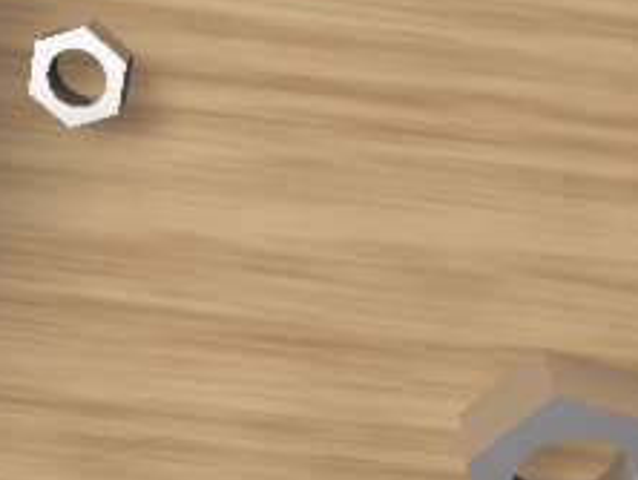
> What's the distance to the nut located at (61,93) from the camera position? I need it in mm. Answer in JSON.
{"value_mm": 229}
> The point at (581,234) is how far from the camera? I need it in mm. Answer in JSON.
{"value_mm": 239}
> From the nut located at (61,93), how far is the point at (538,84)? I need it in mm. Answer in JSON.
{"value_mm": 87}
> Depth estimate for the point at (306,162), please. I need it in mm. Answer in JSON.
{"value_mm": 236}
> Camera-to-point at (441,168) range? I need it in mm. Answer in JSON.
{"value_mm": 235}
> Determine the distance from the point at (211,291) to the point at (193,432). I need it in mm. Answer in JSON.
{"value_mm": 33}
> Given 100 millimetres, is the point at (492,403) nearer the camera than that? Answer in JSON.
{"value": false}
> Less than 100 millimetres from the camera: is that where the point at (211,291) is? Answer in JSON.
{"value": false}
